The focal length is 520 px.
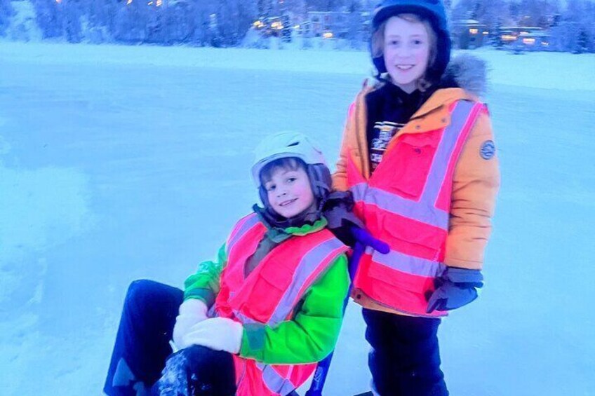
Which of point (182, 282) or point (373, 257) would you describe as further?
point (182, 282)

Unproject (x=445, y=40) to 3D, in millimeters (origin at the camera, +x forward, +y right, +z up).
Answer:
(1651, 474, 505)

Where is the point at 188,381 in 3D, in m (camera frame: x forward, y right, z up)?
(1.39, -0.29, -0.49)

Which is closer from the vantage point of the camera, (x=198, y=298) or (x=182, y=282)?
(x=198, y=298)

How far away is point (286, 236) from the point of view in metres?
1.61

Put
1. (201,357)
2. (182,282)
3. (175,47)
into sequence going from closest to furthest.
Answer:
(201,357), (182,282), (175,47)

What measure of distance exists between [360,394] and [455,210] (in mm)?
939

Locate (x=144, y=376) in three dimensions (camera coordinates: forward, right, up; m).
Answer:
(1.66, -0.49, -0.57)

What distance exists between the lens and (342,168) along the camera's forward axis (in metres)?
1.95

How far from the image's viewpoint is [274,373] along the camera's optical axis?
5.02 ft

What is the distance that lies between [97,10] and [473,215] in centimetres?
2982

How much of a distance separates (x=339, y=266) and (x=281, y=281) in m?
0.18

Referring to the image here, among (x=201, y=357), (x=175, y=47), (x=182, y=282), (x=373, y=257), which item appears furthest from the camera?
(x=175, y=47)

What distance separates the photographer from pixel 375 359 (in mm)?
1969

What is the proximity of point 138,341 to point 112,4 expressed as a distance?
29.8m

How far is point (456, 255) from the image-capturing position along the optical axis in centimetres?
157

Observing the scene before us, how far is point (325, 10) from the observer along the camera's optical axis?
3334 cm

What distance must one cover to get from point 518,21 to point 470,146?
99.2 feet

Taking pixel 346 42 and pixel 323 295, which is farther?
pixel 346 42

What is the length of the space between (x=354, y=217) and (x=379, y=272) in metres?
0.21

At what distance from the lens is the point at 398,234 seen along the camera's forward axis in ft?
5.33

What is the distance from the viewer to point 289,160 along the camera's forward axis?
167 cm

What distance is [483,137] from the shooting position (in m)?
1.55
